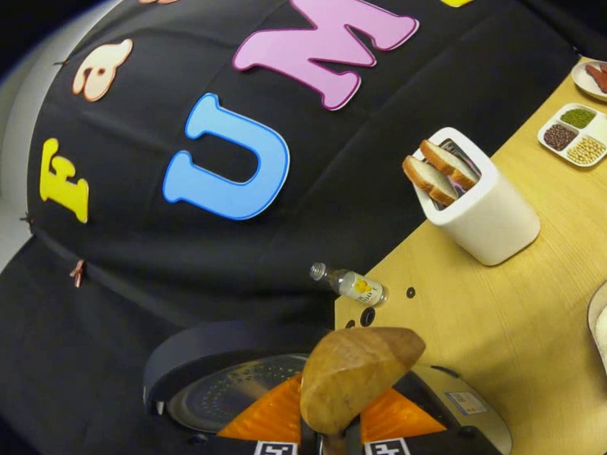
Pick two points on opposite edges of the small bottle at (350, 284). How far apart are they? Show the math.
Actual size: about 19.4 cm
Edge pixels: (310, 268), (385, 299)
Apparent size = sqrt((385 - 310)^2 + (299 - 268)^2) = 81 px
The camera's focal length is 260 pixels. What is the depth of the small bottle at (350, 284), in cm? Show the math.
Depth = focal length * actual size / apparent size = 260 * 19.4 / 81 = 62.3 cm
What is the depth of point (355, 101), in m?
0.476
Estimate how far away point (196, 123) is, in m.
0.482
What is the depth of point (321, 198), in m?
0.642
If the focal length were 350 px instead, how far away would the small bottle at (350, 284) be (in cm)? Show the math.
Depth = focal length * actual size / apparent size = 350 * 19.4 / 81 = 83.8 cm
